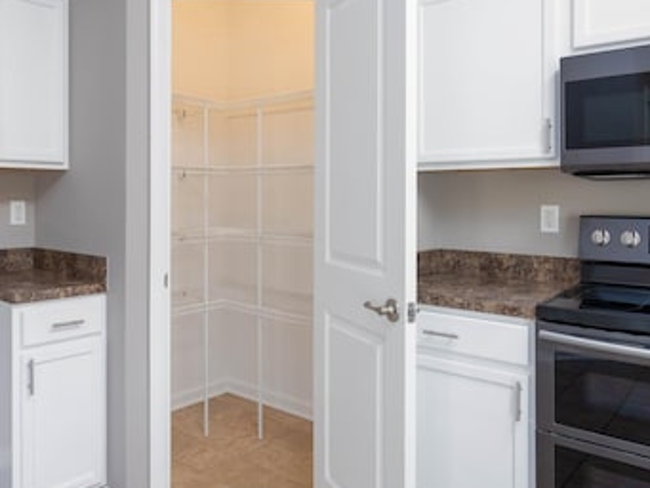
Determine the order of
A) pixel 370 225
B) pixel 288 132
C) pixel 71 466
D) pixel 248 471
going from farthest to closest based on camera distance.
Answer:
pixel 288 132 → pixel 248 471 → pixel 71 466 → pixel 370 225

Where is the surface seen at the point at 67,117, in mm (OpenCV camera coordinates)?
(-1145, -563, 2320)

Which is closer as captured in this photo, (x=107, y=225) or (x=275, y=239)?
(x=107, y=225)

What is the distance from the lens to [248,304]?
3.51 metres

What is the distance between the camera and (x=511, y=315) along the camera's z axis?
200 cm

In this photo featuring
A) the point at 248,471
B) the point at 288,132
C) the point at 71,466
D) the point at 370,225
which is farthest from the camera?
the point at 288,132

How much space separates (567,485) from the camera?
1.94 m

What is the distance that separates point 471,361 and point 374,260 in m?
0.56

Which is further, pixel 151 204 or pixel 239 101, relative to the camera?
pixel 239 101

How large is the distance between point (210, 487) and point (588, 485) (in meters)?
1.45

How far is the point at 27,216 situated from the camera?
8.26ft

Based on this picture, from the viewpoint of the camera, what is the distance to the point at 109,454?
7.49 feet

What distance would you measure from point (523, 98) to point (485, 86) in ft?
0.48

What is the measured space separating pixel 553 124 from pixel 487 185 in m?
0.57

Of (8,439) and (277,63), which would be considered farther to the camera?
(277,63)

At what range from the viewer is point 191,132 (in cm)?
330

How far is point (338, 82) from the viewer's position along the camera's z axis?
76.9 inches

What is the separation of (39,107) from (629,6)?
2251 millimetres

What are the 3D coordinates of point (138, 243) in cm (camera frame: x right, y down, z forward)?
(-74, -1, 213)

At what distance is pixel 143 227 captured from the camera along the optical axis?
6.99ft

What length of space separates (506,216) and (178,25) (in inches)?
83.7

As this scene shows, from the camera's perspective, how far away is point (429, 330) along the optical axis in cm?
216

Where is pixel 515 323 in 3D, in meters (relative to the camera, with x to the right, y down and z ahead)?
(0.61, 0.25, 2.00)
